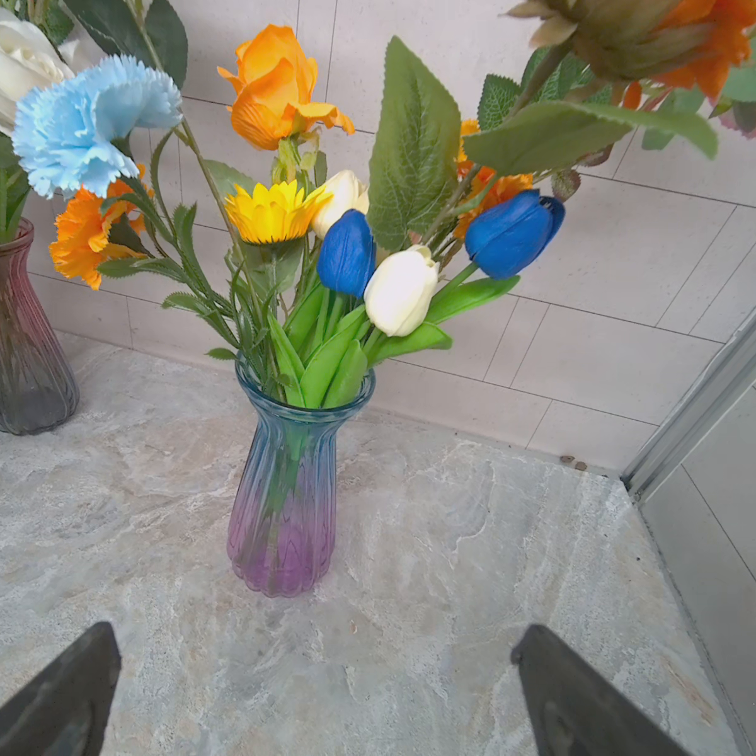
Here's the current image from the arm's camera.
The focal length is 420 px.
Would shifting the gripper to the left, as the camera sees it, shrink its sideways misalignment with the light blue carnation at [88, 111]?
=> yes
From the camera's view, if a tape measure were pulled out from the gripper to reach the light blue carnation, which way would it extend, left or right?
=> left
